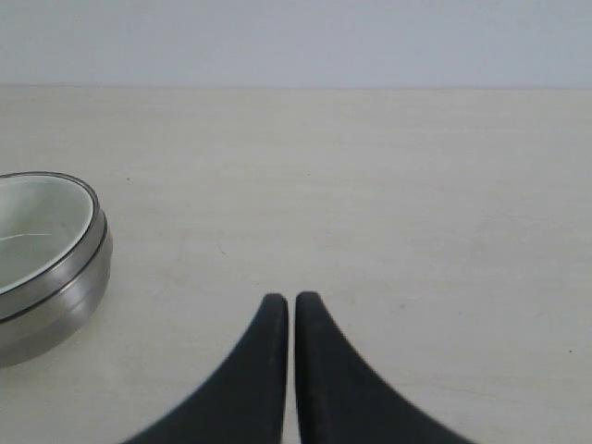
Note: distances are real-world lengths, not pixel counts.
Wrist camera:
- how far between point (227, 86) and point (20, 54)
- Approximately 31.7 cm.
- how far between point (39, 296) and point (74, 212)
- Approximately 7.4 cm.
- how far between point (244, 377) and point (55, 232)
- Approximately 30.8 cm.
